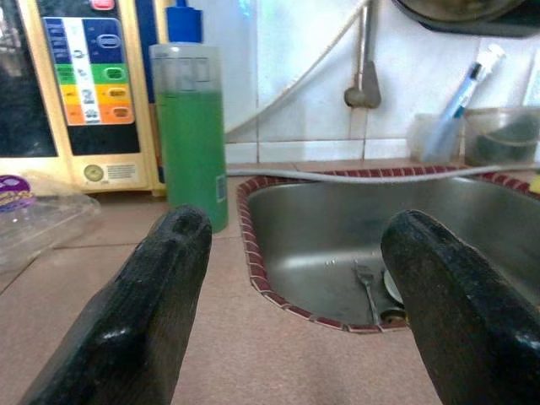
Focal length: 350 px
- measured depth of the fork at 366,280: 0.515 m
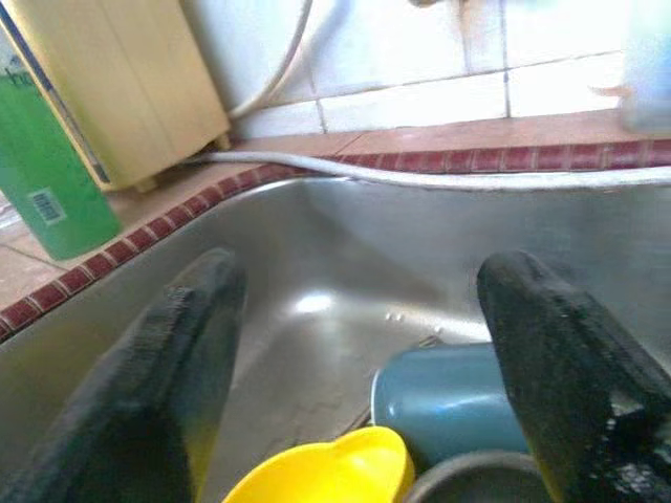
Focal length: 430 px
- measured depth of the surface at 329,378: 0.369 m
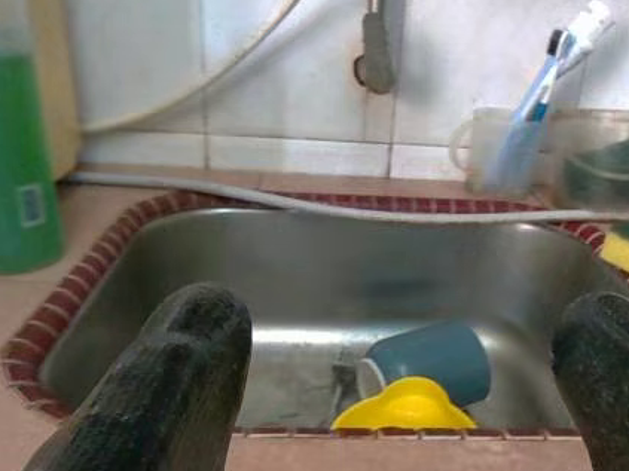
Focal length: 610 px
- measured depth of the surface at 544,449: 0.249 m
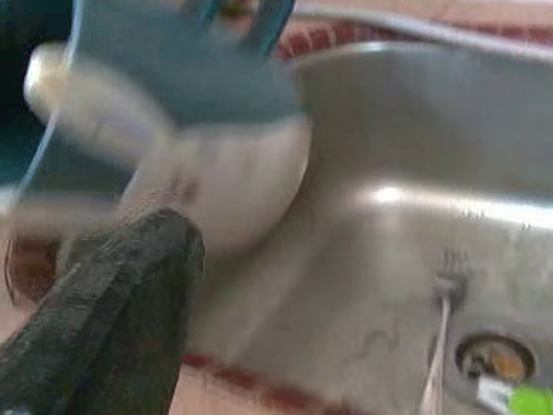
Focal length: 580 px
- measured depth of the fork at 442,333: 0.381 m
